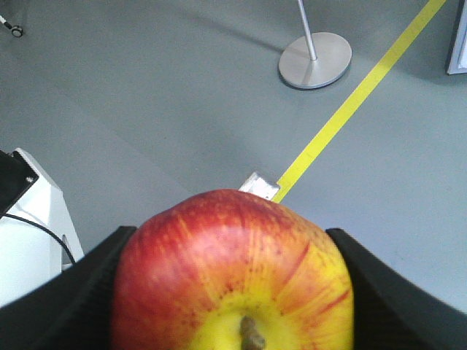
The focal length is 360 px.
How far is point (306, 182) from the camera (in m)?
1.196
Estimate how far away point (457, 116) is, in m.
1.138
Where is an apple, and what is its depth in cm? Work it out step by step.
Pixel: (228, 271)
Endpoints: (117, 269), (346, 269)
Size in pixels = 346 − 117 = 229 px
True size ≈ 6.2 cm
Distance = focal length × true size ÷ size in pixels = 360 × 6.2 ÷ 229 = 9.7 cm
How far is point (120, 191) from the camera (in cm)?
144.6
